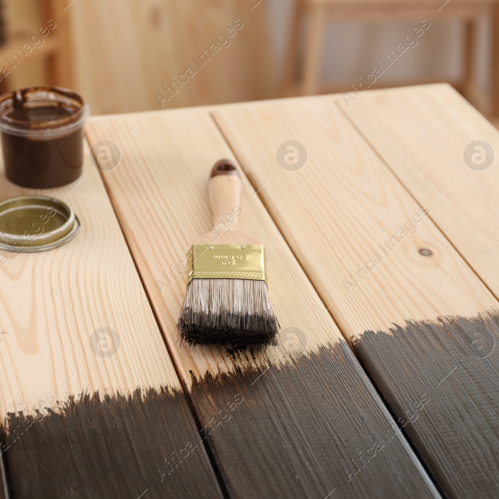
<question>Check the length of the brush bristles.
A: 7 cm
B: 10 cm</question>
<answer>A</answer>
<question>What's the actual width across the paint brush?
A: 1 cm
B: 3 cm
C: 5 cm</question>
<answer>C</answer>
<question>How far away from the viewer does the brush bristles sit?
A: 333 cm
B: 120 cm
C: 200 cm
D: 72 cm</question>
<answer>D</answer>
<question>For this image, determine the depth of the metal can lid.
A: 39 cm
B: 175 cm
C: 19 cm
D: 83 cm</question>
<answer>D</answer>
